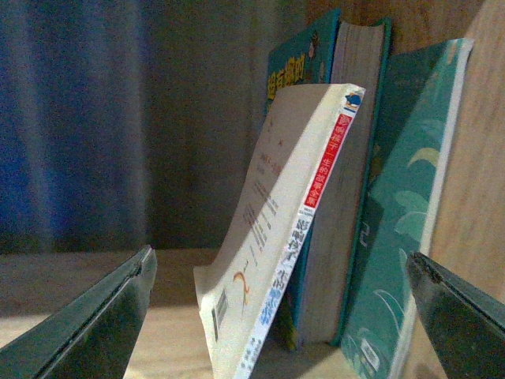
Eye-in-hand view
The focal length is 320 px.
What advance is still needed to bring the fingertips level with the teal-covered book seen at (403, 236), in cm? Digits only. 6.7
Is the gripper pointing at the teal-covered book seen at (403, 236) tightly enough, meaning within 4 centimetres? (Y/N) N
